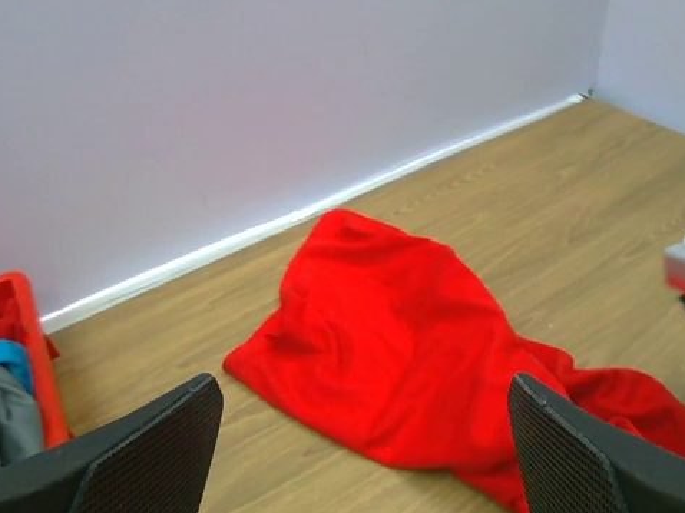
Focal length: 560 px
40 cm forward along the gripper axis — would that still leave it short of the red cloth at (389, 351)?
no
Is the red cloth at (389, 351) to your left, gripper-wise?
no
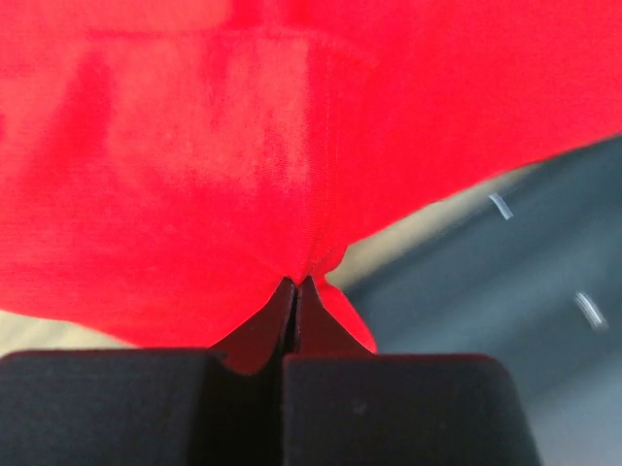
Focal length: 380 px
10 cm forward along the gripper axis — would that still leave it short of the red cloth at (201, 149)?
no
Is the red cloth at (201, 149) to your left, gripper-wise?
yes
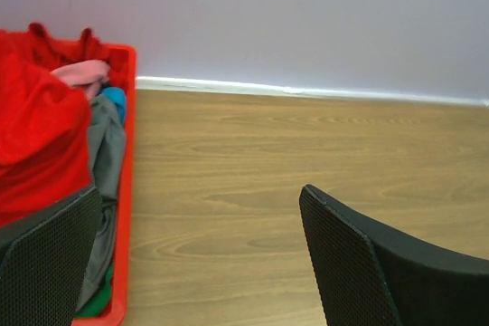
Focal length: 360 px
7.7 cm forward along the gripper axis — would that still leave it short of the cloth at (4, 126)?
yes
Is the cloth at (4, 126) to your left, gripper-wise?
yes
